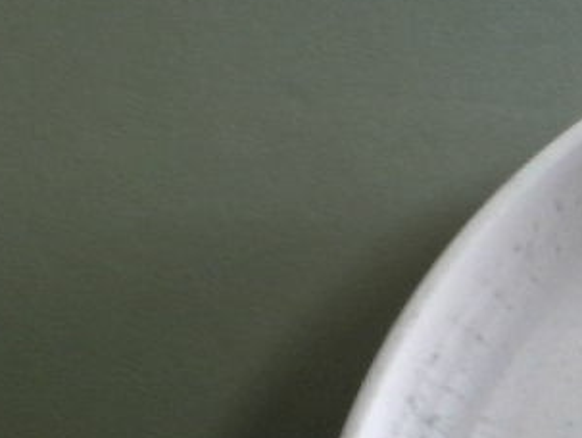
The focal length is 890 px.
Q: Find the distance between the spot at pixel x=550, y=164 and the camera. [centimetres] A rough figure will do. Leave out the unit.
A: 16
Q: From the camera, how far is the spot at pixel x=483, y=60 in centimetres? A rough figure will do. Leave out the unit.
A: 18
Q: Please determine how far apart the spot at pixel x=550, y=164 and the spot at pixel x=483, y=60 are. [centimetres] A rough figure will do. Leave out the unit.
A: 3
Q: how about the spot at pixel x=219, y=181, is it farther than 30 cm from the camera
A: nope
